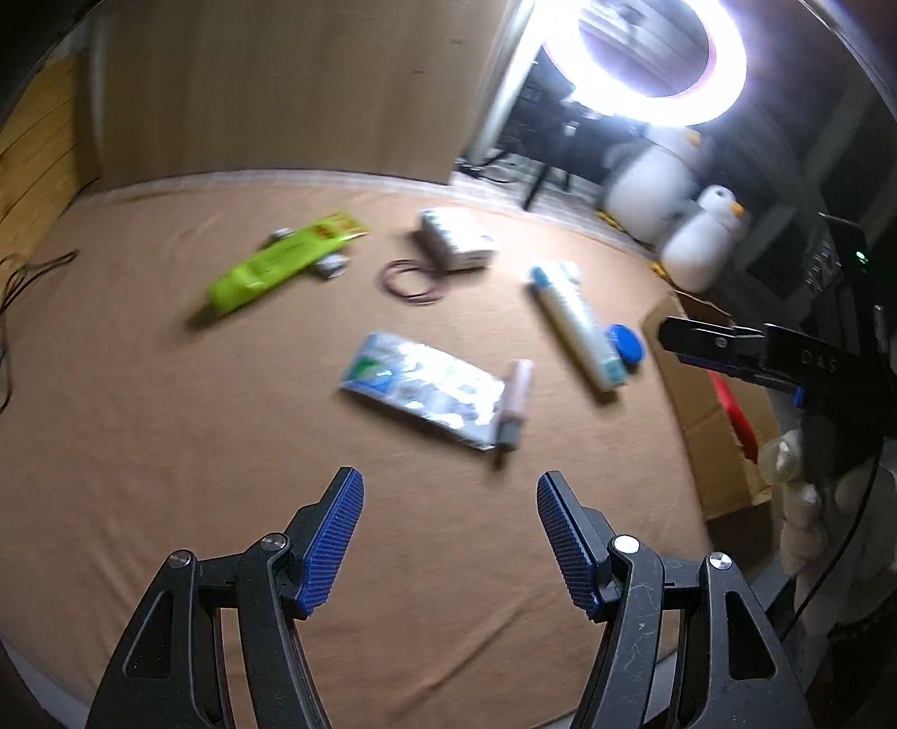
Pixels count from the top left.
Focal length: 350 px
how big is the silvery packet near (421, 387) lengthwise
Answer in inches. No need to be exact. Leave out the unit.
Answer: 4
How much is the distance from the pink tube near (516, 404) to the white carton near (454, 239)? Answer in inches. No need to be exact. Leave out the unit.
Answer: 7
